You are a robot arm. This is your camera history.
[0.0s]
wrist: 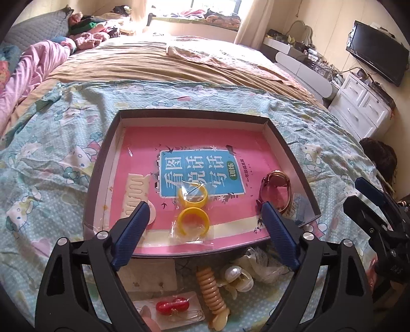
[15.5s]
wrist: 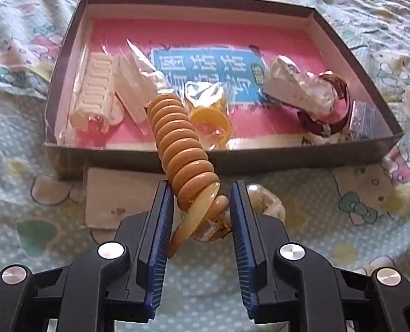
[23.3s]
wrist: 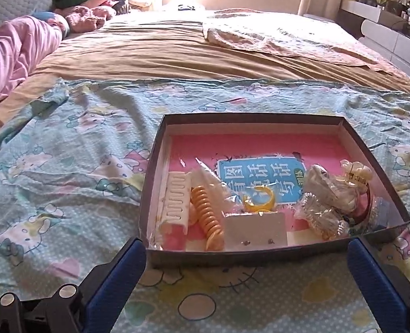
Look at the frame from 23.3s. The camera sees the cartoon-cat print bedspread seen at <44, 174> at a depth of 13.5 inches.
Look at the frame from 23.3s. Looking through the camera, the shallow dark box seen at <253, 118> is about 15.0 inches away.
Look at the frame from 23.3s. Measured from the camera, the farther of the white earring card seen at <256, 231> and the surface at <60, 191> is the surface at <60, 191>.
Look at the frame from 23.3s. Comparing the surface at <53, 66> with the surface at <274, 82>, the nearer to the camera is the surface at <274, 82>.
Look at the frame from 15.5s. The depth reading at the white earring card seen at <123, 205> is 8.0 inches.
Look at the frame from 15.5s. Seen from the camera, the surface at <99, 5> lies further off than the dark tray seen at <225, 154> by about 4.2 inches.
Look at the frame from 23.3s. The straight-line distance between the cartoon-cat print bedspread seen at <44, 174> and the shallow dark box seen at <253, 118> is 13.8 inches.
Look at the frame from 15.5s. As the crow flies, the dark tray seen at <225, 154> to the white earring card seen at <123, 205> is 3.0 inches.
